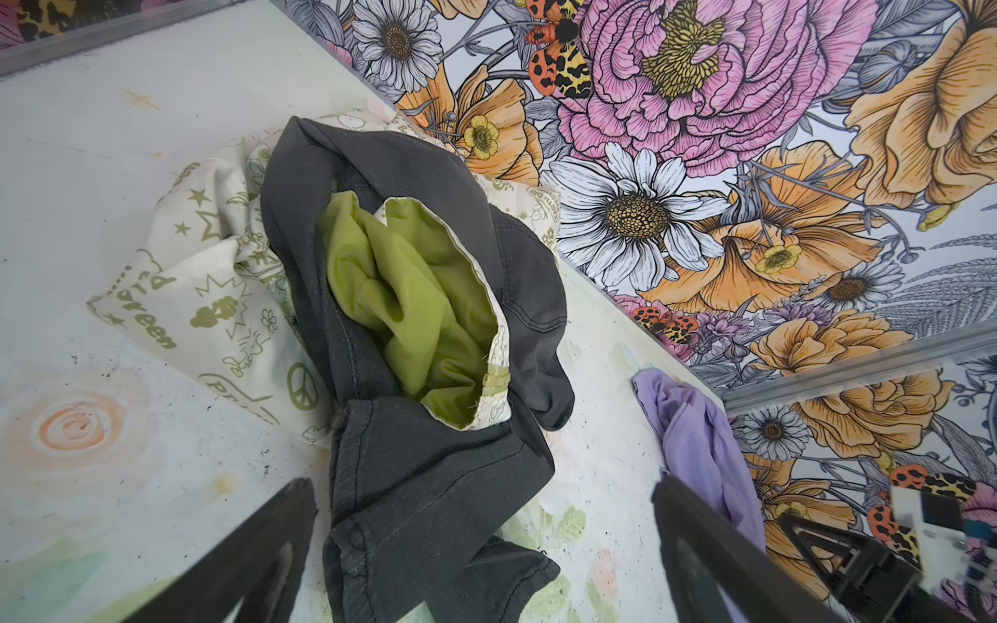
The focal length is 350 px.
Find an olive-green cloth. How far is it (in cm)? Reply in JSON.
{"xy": [406, 286], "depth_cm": 22.4}
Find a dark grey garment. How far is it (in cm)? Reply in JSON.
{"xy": [427, 485], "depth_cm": 24.4}
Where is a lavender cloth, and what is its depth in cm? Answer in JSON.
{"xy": [704, 457], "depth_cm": 54.6}
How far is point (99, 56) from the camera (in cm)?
29.2
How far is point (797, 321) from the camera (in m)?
0.686
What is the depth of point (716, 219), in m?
0.578
